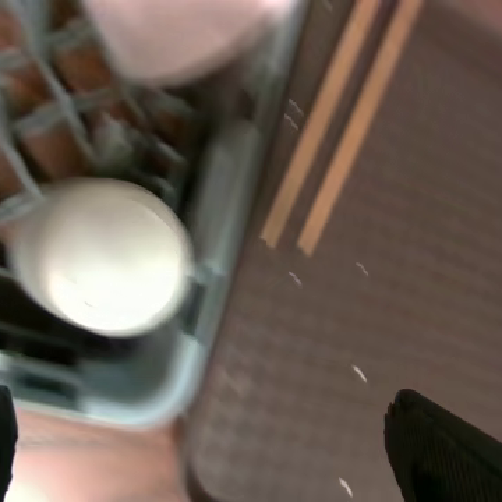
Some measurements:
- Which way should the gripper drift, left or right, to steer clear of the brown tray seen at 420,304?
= left
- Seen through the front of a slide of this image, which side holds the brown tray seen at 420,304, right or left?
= right
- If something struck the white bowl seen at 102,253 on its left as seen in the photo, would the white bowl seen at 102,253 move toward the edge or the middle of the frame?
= the middle
